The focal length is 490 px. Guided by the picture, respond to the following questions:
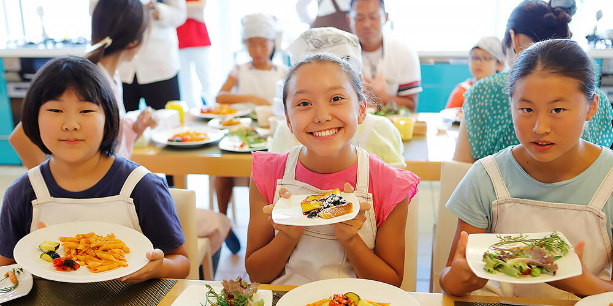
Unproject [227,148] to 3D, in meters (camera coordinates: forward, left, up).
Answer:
(2.27, 0.36, 0.02)

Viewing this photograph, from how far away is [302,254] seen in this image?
4.65 feet

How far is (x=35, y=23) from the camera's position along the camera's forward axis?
5.86 m

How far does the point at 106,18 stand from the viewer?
93.0 inches

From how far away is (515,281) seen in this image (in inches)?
37.8

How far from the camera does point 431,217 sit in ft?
12.3

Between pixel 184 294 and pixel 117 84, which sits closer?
pixel 184 294

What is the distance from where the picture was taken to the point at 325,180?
1437mm

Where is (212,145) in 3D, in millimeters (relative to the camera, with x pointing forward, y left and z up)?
(2408, 458, 37)

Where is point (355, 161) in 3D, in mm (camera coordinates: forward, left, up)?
(1463, -144, -24)

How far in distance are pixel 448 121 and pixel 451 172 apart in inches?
42.9

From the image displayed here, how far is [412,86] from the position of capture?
3340 millimetres

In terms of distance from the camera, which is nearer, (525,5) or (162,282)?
(162,282)

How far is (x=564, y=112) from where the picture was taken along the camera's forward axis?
118cm

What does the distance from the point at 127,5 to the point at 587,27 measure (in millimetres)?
4750

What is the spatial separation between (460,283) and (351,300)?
0.25 meters

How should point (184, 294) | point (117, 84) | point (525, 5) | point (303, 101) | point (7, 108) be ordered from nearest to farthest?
1. point (184, 294)
2. point (303, 101)
3. point (525, 5)
4. point (117, 84)
5. point (7, 108)

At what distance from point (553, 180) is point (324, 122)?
621mm

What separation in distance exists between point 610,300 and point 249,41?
118 inches

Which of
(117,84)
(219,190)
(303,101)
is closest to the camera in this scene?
(303,101)

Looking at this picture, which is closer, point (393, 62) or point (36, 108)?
point (36, 108)

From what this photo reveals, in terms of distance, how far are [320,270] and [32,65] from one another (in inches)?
171

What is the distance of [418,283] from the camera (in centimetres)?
272
